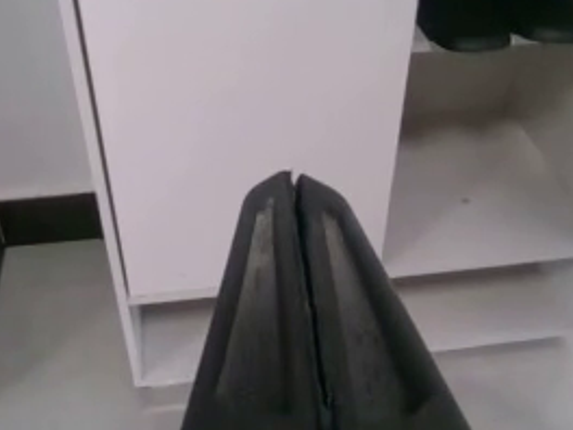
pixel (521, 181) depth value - 85 centimetres
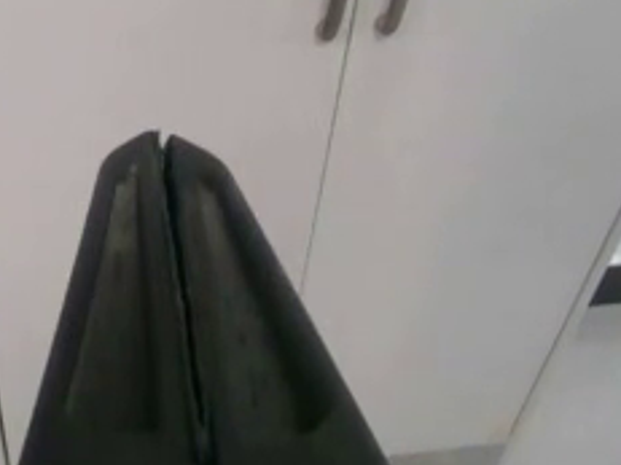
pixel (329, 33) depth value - 57 centimetres
